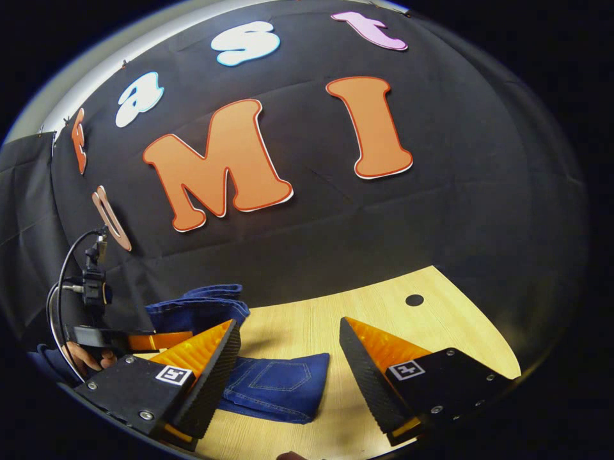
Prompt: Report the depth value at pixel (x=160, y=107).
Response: 36.0 cm or so.

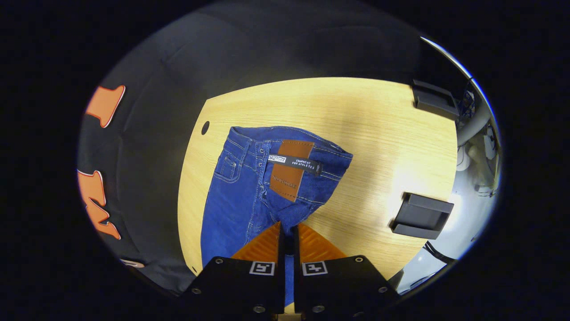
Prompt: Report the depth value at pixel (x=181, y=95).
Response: 34.4 cm or so.

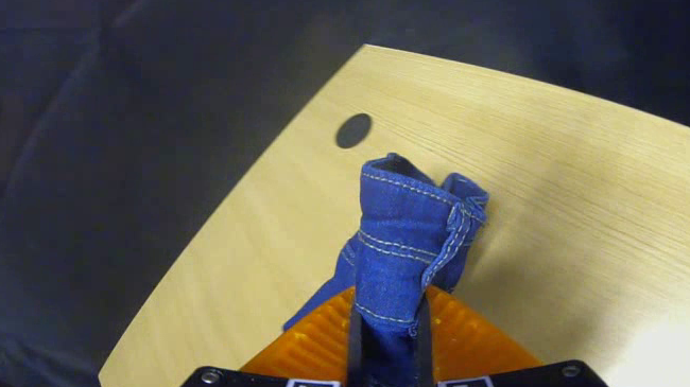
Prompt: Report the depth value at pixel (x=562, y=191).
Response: 20.7 cm or so.

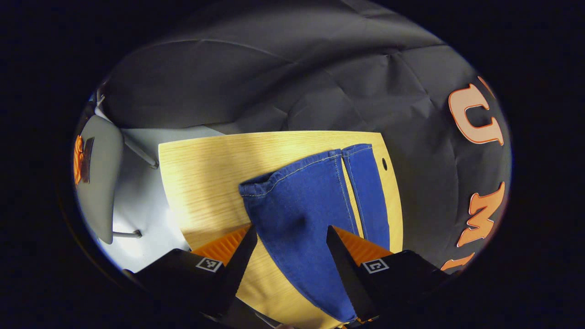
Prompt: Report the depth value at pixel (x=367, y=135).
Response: 48.7 cm or so.

